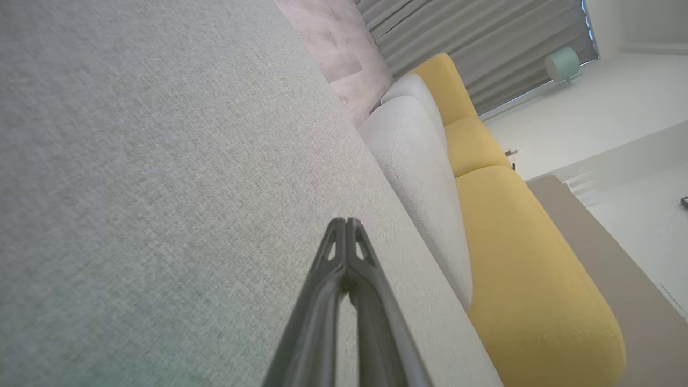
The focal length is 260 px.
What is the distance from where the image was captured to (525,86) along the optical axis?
300.0 centimetres

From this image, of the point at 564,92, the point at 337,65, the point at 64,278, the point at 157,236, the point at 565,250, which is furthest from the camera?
the point at 564,92

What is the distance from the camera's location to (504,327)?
0.742 m

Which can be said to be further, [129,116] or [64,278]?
[129,116]

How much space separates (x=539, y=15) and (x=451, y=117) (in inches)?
59.71

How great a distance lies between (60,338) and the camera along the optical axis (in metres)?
0.079

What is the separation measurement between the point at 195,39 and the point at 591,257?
1.495m

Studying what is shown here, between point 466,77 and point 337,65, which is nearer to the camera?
point 337,65

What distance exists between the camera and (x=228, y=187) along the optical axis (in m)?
0.149

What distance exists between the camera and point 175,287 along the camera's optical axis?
110 mm

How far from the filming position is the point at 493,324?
2.506ft

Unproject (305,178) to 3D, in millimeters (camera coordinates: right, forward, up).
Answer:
(-31, 211, 21)

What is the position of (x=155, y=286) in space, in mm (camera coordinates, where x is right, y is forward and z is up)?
(-77, 105, -34)

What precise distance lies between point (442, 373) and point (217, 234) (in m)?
0.280

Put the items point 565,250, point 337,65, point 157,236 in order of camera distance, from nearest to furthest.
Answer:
point 157,236 < point 565,250 < point 337,65

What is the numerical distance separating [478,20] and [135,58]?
3.675m

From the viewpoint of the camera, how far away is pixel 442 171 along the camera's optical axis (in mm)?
1018

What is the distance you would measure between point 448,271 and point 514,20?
10.985 ft

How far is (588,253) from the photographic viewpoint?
1.091 m

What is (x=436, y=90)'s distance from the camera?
8.519ft

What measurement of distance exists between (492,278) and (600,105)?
2133 millimetres

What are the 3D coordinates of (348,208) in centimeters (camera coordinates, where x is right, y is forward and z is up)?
(0.4, 24.6, -0.4)

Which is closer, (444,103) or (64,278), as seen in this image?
(64,278)
